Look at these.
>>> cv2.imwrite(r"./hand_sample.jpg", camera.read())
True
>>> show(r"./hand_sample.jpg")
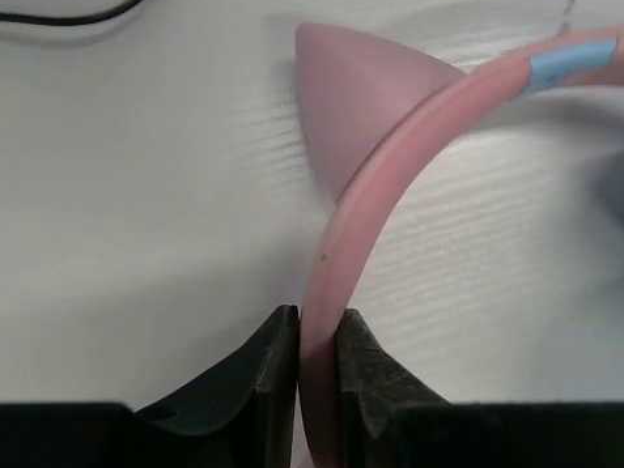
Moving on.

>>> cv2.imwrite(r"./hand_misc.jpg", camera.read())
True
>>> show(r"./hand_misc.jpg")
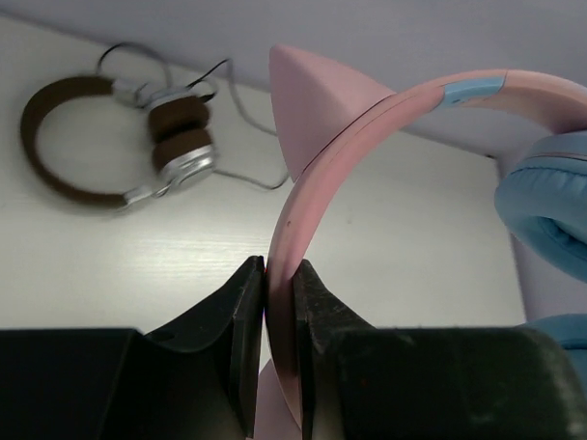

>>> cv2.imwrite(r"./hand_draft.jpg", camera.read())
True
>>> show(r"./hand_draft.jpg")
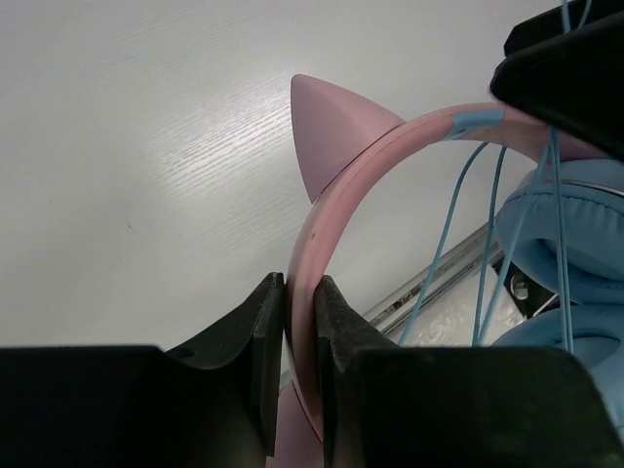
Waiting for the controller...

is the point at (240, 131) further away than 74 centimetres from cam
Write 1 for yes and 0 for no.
0

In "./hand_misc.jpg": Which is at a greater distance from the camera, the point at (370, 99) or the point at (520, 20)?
The point at (520, 20)

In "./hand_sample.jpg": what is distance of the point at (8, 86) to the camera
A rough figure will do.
16 centimetres

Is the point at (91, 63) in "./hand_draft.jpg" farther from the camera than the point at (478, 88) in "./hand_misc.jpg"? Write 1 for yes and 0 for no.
1

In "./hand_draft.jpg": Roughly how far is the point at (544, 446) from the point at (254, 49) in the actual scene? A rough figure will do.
42 centimetres

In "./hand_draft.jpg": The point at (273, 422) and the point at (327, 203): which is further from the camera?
The point at (327, 203)

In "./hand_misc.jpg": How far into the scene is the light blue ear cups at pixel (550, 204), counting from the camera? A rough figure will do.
14 centimetres

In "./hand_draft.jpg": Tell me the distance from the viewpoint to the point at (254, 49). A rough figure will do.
38 centimetres

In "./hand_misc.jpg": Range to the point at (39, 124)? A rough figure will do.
40 centimetres

